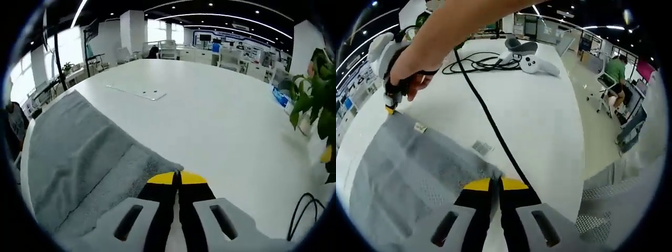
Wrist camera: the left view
Compute the depth of the table at (225,121) in camera coordinates. Measure in centimeters. 22.2
which of point (180,157) and point (157,79) does the camera see from farther away point (157,79)
Give me the depth of point (130,144). Measure in centimeters. 17.7
Tell me how far into the scene point (182,27) sits, measured from the camera. Measure in centimeters. 494.2
How far does the camera sit from point (218,112), in centimeters? 24.5
Which one is farther, camera-wise: point (123,152) or point (227,115)? point (227,115)
How far is the table at (225,121) away from point (157,79), in centimeters? 30.8
